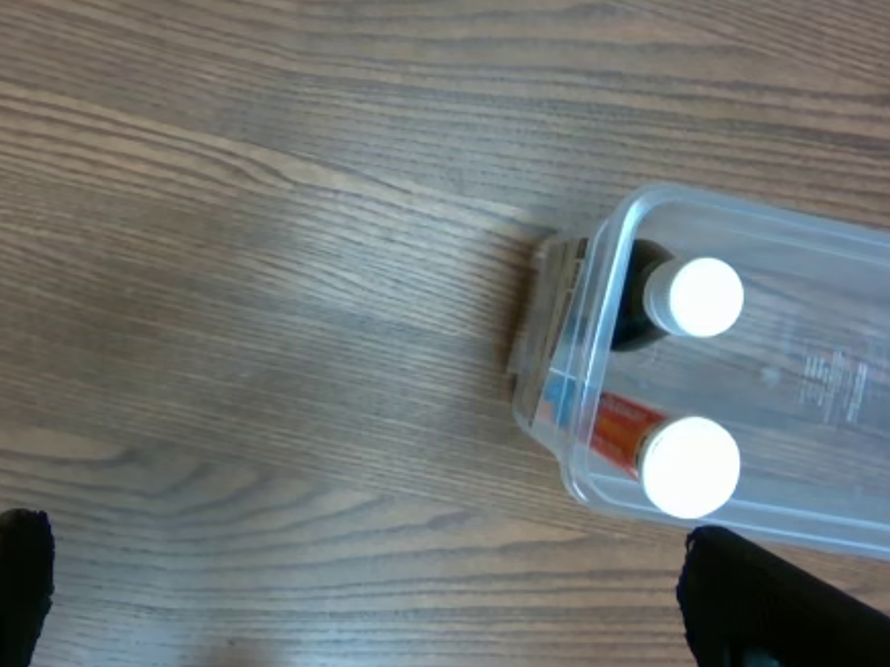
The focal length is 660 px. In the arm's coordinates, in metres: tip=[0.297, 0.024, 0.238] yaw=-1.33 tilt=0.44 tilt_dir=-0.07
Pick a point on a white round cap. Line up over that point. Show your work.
White round cap: at (689, 458)
Going straight down, the gripper lands at: (294, 362)
Gap right in the image ≈ 0.125 m
Gap up in the image ≈ -0.018 m
Image right, in the arm's axes = (cos(yaw), sin(yaw)) = (cos(-1.33), sin(-1.33)) = (0.238, -0.971)
Image up, in the arm's axes = (-sin(yaw), cos(yaw)) = (0.971, 0.238)
Move = gap right × image right + gap up × image up = 0.125 × (0.238, -0.971) + (-0.018) × (0.971, 0.238) = (0.012, -0.126) m
Target = tip + move = (0.297, 0.024) + (0.012, -0.126) = (0.309, -0.102) m
Length of the move = √(0.012² + (-0.126)²) = 0.127 m
Lined up before the move (within 0.02 m)? 0.127 ≥ 0.02, so no
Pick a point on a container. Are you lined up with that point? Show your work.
Container: at (846, 381)
Going straight down, the gripper lands at: (294, 362)
Gap right in the image ≈ 0.319 m
Gap up in the image ≈ -0.013 m
Image right, in the arm's axes = (cos(yaw), sin(yaw)) = (cos(-1.33), sin(-1.33)) = (0.238, -0.971)
Image up, in the arm's axes = (-sin(yaw), cos(yaw)) = (0.971, 0.238)
Move = gap right × image right + gap up × image up = 0.319 × (0.238, -0.971) + (-0.013) × (0.971, 0.238) = (0.063, -0.313) m
Target = tip + move = (0.297, 0.024) + (0.063, -0.313) = (0.360, -0.289) m
Length of the move = √(0.063² + (-0.313)²) = 0.319 m
Lined up (within 0.02 m)? 0.319 ≥ 0.02, so no
